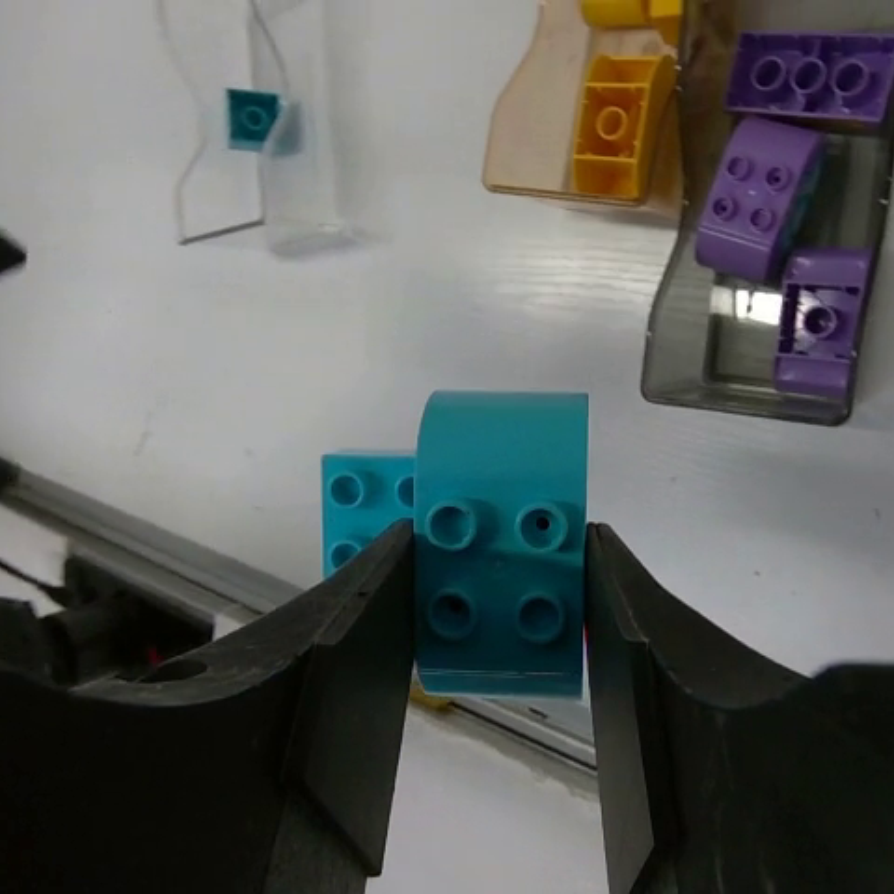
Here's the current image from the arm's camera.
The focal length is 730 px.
What's the minimum gripper opening that fits around the rounded teal lego near <503, 457>?
=> Approximately 0.030 m.
What's the real length of the rounded teal lego near <503, 457>, longest dimension?
=> Looks like 0.056 m.
